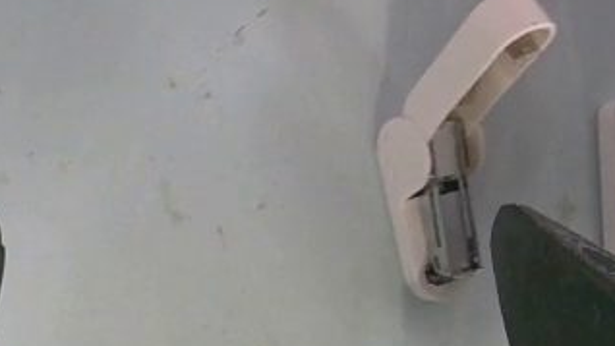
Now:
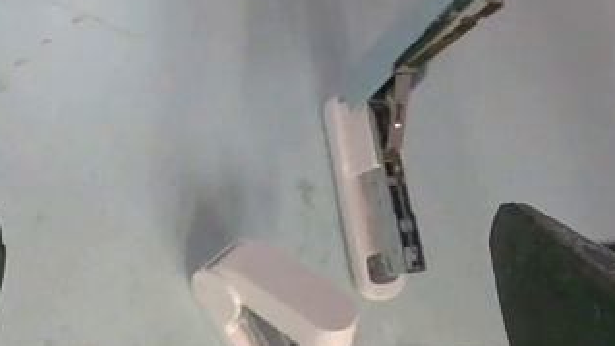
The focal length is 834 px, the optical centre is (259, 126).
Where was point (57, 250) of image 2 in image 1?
[276, 247]
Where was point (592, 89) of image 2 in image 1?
out of view
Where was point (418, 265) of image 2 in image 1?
out of view
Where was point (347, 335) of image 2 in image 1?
out of view
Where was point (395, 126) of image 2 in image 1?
out of view
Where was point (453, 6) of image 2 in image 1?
out of view
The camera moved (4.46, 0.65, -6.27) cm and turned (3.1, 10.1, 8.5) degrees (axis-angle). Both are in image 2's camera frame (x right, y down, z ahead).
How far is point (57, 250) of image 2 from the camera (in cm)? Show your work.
Same point in image 1: (276, 247)
Lens distortion: small
Without the rotation = (276, 247) rotated by (-3.1, -10.1, -8.5) degrees = (149, 302)
Shift in x = 149 - 57 = 92 px
Pixels from centre = 149 - 259 = -110 px
Depth = (focal length × move right - pixels from centre × move ahead) / shift = (834 × 4.46 - (-110) × (-6.27)) / 92 = (3719.64 - 689.7) / 92 = 3029.94 / 92 = 32.9 cm
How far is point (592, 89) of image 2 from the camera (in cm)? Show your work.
Same point in image 1: out of view, so can't triangulate
Depth by eye ≈ 59.5 cm
